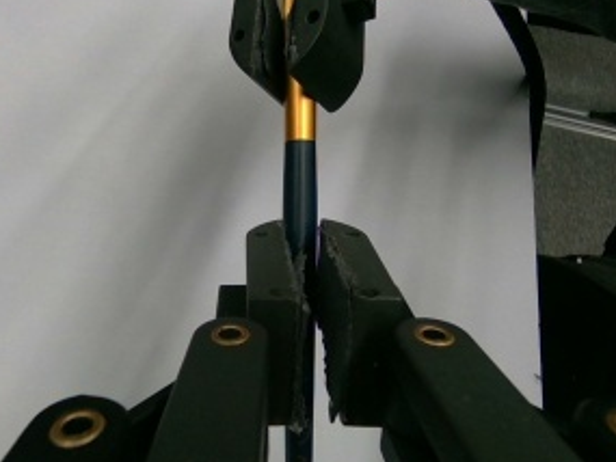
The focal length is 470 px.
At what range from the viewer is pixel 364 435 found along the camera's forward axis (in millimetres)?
189

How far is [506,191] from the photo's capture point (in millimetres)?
276

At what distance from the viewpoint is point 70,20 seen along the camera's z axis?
335 mm

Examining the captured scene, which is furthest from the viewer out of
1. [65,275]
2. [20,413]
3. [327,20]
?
[65,275]

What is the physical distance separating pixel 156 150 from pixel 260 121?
0.066m

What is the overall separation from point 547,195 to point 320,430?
1148 millimetres

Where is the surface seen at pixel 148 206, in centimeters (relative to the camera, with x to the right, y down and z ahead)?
(-8.5, -1.3, 24.2)

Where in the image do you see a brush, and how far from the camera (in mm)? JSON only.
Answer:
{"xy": [301, 175], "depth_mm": 95}

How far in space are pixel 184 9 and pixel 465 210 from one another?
25.7 cm

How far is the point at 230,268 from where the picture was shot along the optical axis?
22.6 cm

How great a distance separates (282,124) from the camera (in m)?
0.289

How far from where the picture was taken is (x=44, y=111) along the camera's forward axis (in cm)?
27.6

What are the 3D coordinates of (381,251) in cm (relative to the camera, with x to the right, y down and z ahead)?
(3.6, 1.0, 24.2)

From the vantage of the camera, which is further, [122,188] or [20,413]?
[122,188]

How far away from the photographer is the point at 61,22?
1.089 ft

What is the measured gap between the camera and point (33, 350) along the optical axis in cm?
19.1

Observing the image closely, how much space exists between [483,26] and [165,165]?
270 millimetres

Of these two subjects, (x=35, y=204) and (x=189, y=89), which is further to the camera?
(x=189, y=89)
